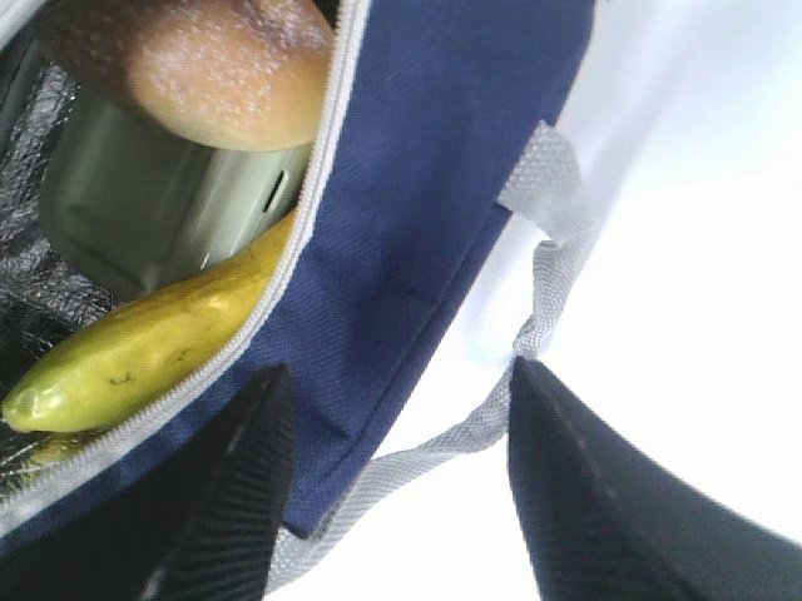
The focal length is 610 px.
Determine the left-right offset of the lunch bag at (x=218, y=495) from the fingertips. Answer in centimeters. 2.3 cm to the left, roughly.
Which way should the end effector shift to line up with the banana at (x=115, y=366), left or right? That's left.
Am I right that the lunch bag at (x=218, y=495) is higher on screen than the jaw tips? No.
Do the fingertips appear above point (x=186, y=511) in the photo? Yes.
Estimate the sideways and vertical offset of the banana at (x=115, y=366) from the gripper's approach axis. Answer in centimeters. Shift 9.4 cm to the left and 4.1 cm down.
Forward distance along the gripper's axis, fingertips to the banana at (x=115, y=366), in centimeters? Looks like 8.2 cm.
